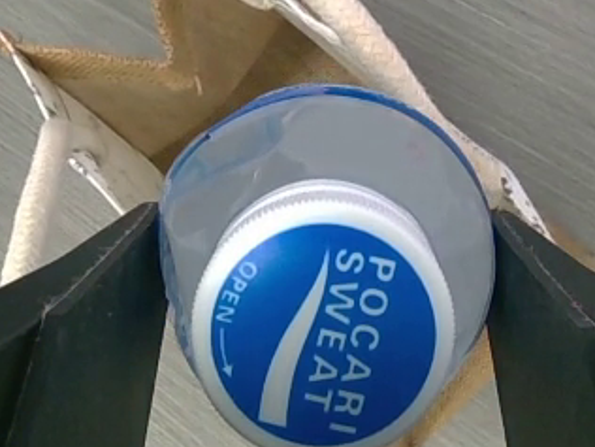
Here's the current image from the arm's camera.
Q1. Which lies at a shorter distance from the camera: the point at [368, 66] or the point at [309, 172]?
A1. point at [309, 172]

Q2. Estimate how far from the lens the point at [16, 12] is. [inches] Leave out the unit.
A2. 17.8

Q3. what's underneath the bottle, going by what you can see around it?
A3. a tan bag with rope handles is under the bottle.

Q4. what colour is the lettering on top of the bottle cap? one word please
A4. white

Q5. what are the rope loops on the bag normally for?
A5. carrying the bag

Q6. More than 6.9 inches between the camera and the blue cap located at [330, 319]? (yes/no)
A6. No.

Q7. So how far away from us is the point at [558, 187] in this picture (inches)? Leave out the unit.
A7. 14.3

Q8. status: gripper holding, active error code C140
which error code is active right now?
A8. error code C140

